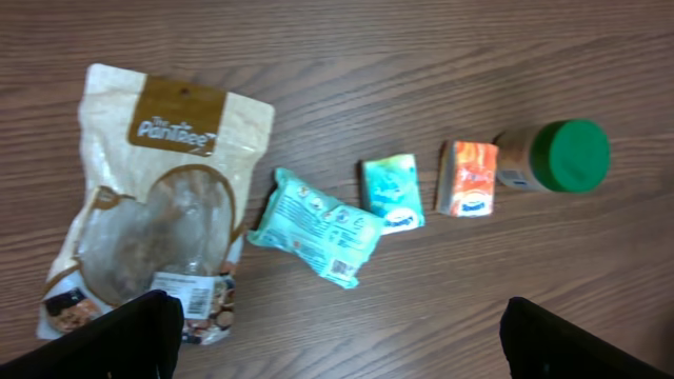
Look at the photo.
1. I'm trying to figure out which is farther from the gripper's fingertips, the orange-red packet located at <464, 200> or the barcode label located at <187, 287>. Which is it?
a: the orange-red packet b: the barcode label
a
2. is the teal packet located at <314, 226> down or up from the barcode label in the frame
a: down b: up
b
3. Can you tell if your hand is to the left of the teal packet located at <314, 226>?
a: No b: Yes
a
